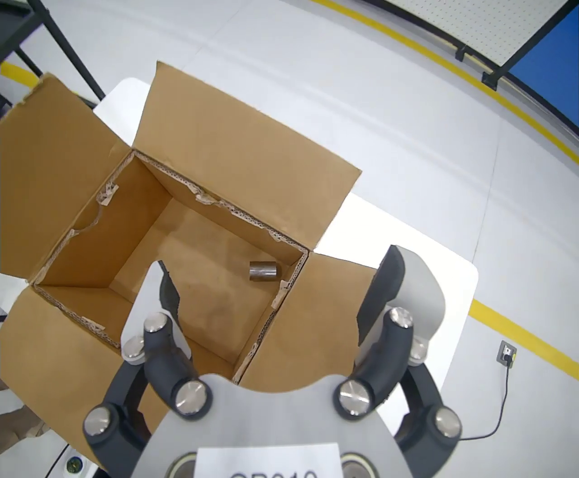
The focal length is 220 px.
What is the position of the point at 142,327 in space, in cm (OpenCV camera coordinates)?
(-5.4, 3.5, 8.3)

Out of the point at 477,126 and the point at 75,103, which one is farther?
the point at 477,126

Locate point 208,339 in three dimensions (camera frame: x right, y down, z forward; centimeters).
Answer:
(-13.6, 19.0, 40.2)

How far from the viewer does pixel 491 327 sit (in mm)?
1070

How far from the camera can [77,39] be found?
124.6 centimetres

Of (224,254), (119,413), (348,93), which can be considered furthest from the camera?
(348,93)

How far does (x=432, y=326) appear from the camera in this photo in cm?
7.5

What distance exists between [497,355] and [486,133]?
1451 millimetres

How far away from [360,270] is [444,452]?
0.800 feet

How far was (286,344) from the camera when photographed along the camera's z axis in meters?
0.263

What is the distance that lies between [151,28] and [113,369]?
200.4 cm

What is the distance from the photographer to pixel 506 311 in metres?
1.116

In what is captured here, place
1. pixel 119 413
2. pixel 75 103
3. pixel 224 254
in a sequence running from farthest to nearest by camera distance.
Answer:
1. pixel 224 254
2. pixel 75 103
3. pixel 119 413

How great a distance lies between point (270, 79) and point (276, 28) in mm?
485

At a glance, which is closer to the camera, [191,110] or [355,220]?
[191,110]

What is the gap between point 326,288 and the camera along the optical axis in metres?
0.283

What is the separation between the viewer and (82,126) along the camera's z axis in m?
0.250

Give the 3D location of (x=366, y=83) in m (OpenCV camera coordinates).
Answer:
(0.573, -1.050, 1.423)

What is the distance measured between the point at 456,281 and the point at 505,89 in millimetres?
2195

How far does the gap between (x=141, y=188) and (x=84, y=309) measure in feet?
0.646

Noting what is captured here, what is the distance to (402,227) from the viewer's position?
49.3cm

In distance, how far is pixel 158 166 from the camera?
12.03 inches

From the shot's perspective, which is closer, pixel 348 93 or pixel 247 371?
pixel 247 371
